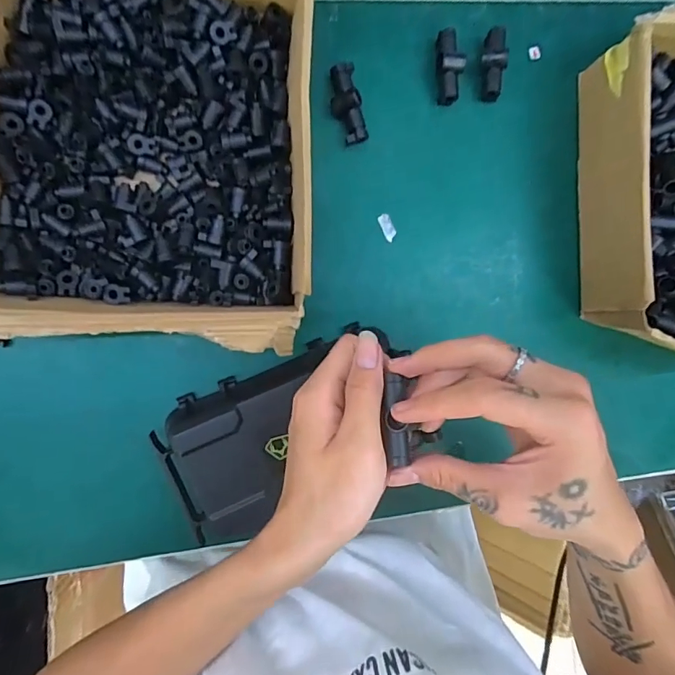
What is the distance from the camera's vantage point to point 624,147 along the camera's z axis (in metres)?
0.316

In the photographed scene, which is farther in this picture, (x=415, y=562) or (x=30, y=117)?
(x=415, y=562)

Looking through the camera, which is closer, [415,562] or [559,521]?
[559,521]

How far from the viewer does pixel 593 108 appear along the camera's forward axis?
13.70 inches

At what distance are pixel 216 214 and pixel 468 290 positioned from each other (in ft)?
0.651

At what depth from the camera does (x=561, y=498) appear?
216 mm

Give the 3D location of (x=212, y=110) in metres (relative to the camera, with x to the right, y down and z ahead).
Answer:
(-0.082, -0.150, 0.297)

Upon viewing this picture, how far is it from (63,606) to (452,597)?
0.471 meters

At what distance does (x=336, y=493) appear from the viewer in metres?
0.227

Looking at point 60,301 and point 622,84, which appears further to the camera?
point 622,84

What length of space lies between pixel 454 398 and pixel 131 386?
22.7cm

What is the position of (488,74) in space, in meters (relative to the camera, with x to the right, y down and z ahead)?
(0.115, -0.201, 0.345)

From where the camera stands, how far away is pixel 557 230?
37.3 centimetres

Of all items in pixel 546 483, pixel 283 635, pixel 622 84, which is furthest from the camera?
pixel 622 84

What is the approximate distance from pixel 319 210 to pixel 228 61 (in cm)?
11.3

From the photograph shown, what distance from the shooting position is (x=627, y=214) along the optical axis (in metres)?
0.314

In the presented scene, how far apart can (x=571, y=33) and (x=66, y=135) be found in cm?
39.0

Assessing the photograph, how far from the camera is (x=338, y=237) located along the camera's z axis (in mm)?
345

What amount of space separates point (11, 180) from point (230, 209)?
135mm

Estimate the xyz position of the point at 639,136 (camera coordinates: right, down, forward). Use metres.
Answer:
(0.203, -0.135, 0.304)

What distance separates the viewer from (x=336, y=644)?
0.264 m

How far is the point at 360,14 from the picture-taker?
0.342 metres

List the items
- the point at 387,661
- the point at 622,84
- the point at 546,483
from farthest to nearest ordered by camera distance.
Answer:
the point at 622,84 → the point at 387,661 → the point at 546,483
